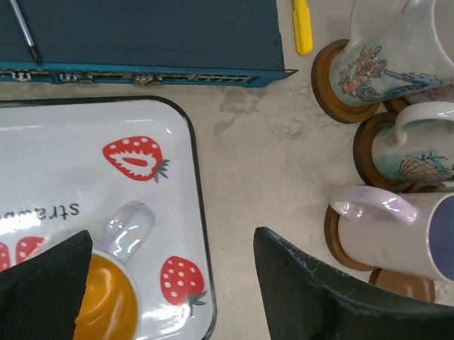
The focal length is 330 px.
1. To centre the cream mug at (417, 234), which direction would be counterproductive to pan, right or left?
A) left B) right
A
2. Does dragging the cream mug rightward take it away from the middle of the image?
A) no B) yes
B
